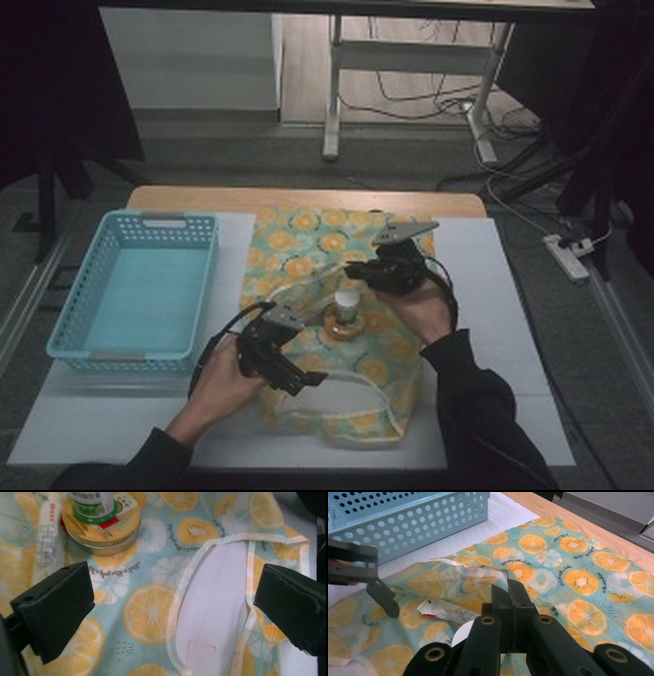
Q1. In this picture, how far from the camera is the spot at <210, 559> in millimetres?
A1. about 177mm

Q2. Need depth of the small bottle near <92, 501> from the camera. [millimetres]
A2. about 132mm

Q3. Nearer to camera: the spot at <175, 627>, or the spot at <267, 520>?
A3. the spot at <175, 627>

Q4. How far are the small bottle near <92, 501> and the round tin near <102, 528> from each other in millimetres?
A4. about 23mm

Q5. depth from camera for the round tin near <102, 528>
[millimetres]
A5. about 147mm

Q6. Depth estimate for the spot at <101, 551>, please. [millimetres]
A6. about 154mm

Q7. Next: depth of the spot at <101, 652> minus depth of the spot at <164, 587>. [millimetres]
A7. about -26mm

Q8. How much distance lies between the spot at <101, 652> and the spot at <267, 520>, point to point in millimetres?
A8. about 202mm

